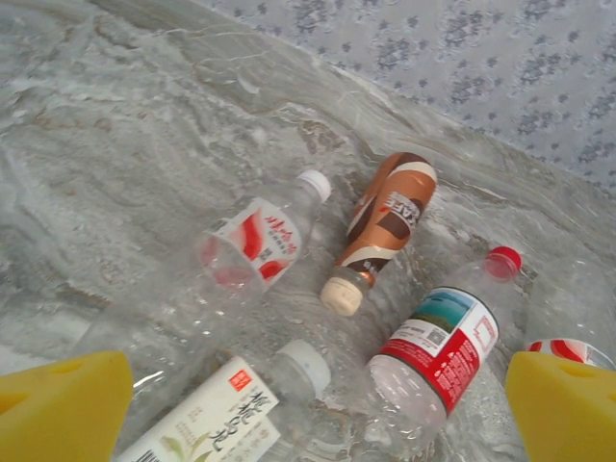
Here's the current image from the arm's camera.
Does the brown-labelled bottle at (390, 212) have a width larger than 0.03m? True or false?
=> True
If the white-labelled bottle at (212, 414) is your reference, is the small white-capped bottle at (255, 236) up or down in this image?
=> Up
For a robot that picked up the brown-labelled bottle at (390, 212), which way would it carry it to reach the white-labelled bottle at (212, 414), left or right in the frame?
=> Left
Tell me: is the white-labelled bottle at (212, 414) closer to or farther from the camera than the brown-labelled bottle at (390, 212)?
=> Closer
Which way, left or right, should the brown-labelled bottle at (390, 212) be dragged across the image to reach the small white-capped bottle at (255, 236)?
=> Left
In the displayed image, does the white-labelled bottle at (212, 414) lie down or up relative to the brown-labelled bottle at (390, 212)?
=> Down
